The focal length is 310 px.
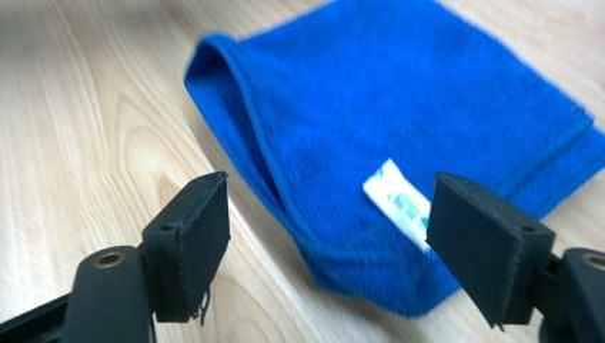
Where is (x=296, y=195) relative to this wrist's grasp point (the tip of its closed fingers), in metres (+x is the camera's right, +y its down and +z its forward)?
(-0.011, 0.003, 0.010)

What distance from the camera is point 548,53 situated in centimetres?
19.2

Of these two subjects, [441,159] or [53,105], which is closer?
[441,159]

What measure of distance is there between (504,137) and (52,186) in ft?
0.709

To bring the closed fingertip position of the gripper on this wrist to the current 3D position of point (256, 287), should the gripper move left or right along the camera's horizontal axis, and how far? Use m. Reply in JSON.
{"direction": "left", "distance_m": 0.027}

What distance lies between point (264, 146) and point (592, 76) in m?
0.197

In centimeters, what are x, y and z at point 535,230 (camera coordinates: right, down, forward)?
(4.8, 1.2, 6.2)

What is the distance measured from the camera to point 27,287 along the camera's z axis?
5.04 inches

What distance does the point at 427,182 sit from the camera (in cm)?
13.1

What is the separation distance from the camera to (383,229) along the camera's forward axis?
0.114 meters

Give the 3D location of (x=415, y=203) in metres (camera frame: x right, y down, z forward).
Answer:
(0.045, 0.013, 0.123)

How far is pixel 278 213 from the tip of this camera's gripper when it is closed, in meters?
0.023

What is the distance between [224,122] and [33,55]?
6.80 inches

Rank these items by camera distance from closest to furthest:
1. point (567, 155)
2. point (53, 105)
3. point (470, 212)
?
point (470, 212) → point (567, 155) → point (53, 105)

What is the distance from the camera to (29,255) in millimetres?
136

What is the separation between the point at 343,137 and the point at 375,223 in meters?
0.044

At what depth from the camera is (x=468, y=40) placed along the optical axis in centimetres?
15.7

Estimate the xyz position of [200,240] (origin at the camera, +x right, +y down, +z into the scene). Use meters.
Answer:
(-0.024, 0.017, 0.074)

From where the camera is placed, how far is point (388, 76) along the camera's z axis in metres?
0.157

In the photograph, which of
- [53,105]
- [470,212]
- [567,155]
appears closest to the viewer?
[470,212]

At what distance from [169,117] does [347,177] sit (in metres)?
0.110

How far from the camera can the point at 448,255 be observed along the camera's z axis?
3.34 inches

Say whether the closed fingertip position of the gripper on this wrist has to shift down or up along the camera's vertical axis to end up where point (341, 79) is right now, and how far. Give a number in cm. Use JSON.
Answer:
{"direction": "up", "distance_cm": 5.4}

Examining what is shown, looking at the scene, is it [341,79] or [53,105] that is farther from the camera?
[53,105]

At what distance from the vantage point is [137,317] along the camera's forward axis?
0.048 m

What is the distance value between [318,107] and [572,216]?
0.401 feet

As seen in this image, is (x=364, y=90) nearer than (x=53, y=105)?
Yes
